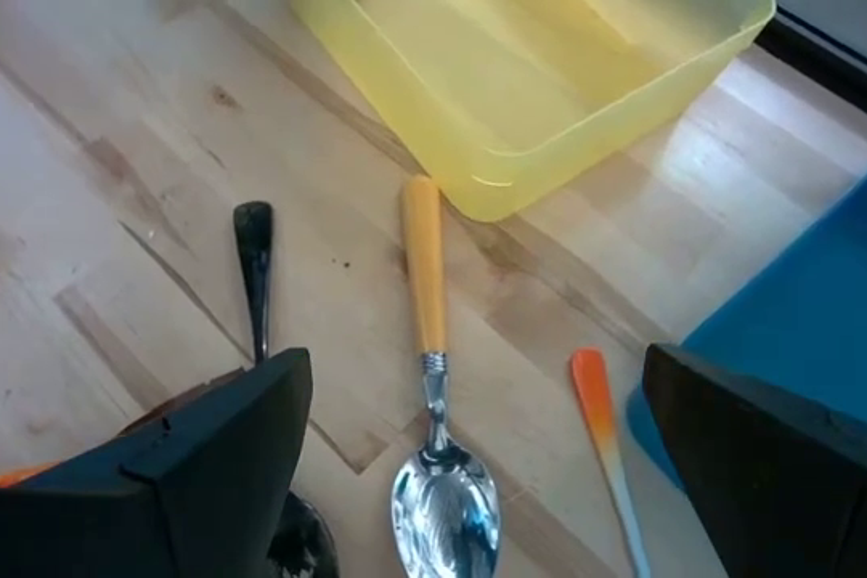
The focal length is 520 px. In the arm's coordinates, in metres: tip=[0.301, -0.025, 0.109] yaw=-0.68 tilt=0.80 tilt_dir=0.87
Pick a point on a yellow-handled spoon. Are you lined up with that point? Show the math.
Yellow-handled spoon: at (434, 395)
Spot straight below the gripper: (463, 451)
Gap right in the image ≈ -0.012 m
Gap up in the image ≈ 0.024 m
Image right, in the arm's axes = (cos(yaw), sin(yaw)) = (cos(-0.68), sin(-0.68)) = (0.778, -0.629)
Image up, in the arm's axes = (-sin(yaw), cos(yaw)) = (0.629, 0.778)
Move = gap right × image right + gap up × image up = -0.012 × (0.778, -0.629) + 0.024 × (0.629, 0.778) = (0.006, 0.026) m
New position = tip + move = (0.301, -0.025) + (0.006, 0.026) = (0.307, 0.001) m
Distance to move = √(0.006² + 0.026²) = 0.027 m
Lined up (within 0.02 m)? 0.027 ≥ 0.02, so no
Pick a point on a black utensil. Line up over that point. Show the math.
Black utensil: at (252, 267)
Spot straight below the gripper: (463, 451)
Gap right in the image ≈ -0.096 m
Gap up in the image ≈ 0.083 m
Image right, in the arm's axes = (cos(yaw), sin(yaw)) = (cos(-0.68), sin(-0.68)) = (0.778, -0.629)
Image up, in the arm's axes = (-sin(yaw), cos(yaw)) = (0.629, 0.778)
Move = gap right × image right + gap up × image up = -0.096 × (0.778, -0.629) + 0.083 × (0.629, 0.778) = (-0.022, 0.125) m
New position = tip + move = (0.301, -0.025) + (-0.022, 0.125) = (0.279, 0.100) m
Distance to move = √((-0.022)² + 0.125²) = 0.127 m
Lined up before the move (within 0.02 m)? 0.127 ≥ 0.02, so no
